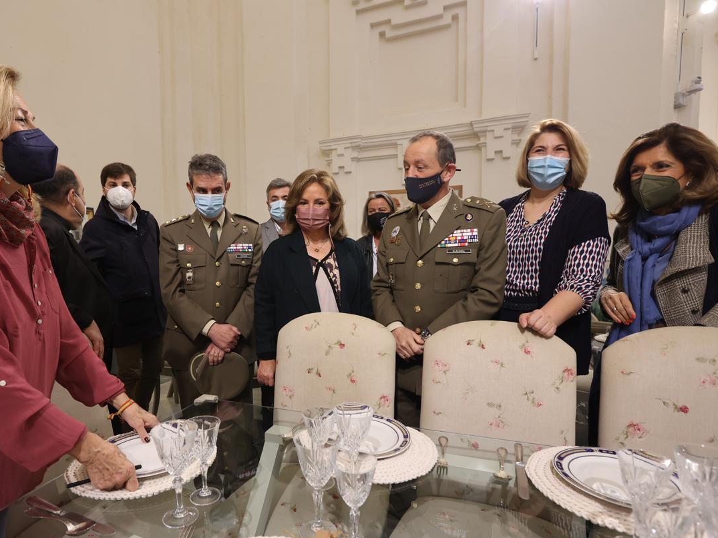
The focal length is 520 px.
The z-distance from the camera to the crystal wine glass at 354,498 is 0.917 meters.
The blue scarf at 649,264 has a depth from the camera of 1.699 meters.
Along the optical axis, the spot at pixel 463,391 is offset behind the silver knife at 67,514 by 0.518 meters.
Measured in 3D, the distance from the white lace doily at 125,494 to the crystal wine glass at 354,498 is 0.447 meters.
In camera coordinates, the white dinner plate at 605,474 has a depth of 1.083 meters.
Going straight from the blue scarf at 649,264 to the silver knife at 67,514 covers 1.806 meters.
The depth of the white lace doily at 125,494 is 1.009 meters.
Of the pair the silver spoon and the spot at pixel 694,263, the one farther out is the spot at pixel 694,263.
